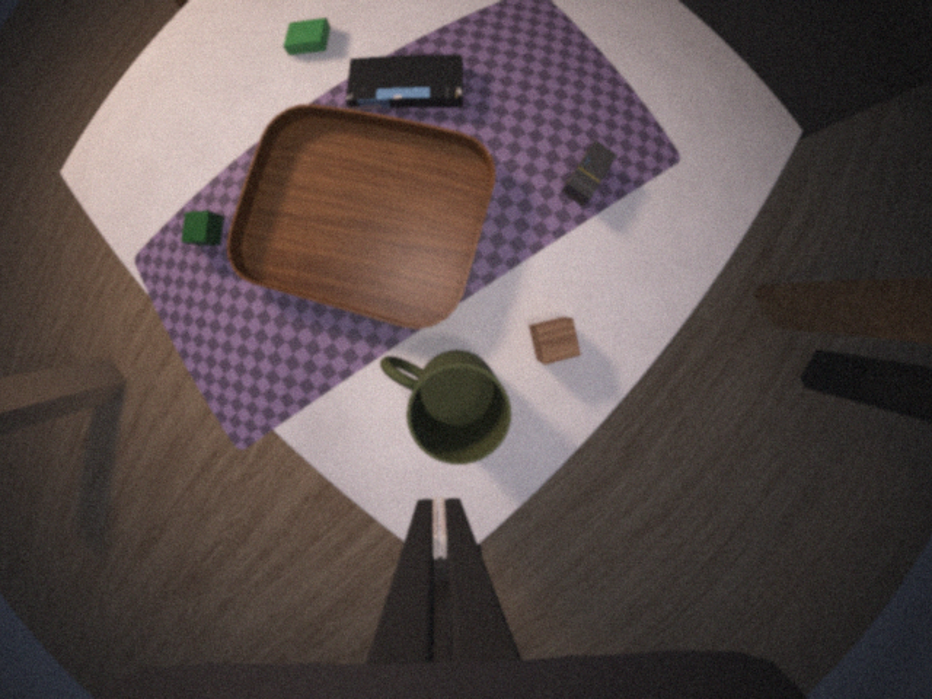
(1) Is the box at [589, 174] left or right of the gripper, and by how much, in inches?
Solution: For the box at [589, 174]: 6.1 in to the right.
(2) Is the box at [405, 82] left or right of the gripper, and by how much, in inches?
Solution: For the box at [405, 82]: 1.2 in to the left.
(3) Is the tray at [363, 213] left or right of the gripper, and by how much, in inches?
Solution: For the tray at [363, 213]: 2.9 in to the left.
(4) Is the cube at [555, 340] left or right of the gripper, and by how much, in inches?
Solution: For the cube at [555, 340]: 4.4 in to the right.
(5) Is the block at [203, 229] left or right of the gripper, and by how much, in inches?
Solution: For the block at [203, 229]: 9.8 in to the left.
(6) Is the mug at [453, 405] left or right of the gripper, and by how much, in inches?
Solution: For the mug at [453, 405]: 0.7 in to the right.
